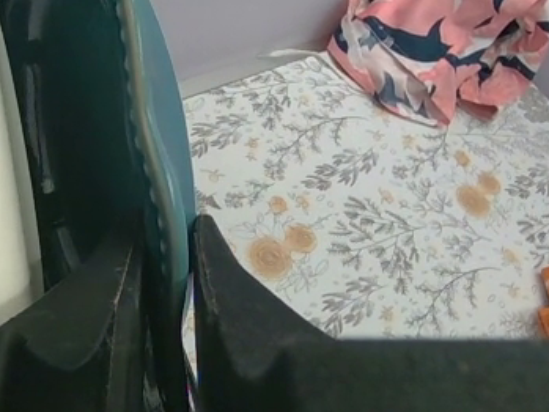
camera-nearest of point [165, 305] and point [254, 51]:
point [165, 305]
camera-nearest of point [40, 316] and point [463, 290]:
point [40, 316]
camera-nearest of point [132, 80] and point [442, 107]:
point [132, 80]
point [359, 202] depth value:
635 millimeters
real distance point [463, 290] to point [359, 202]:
126 millimeters
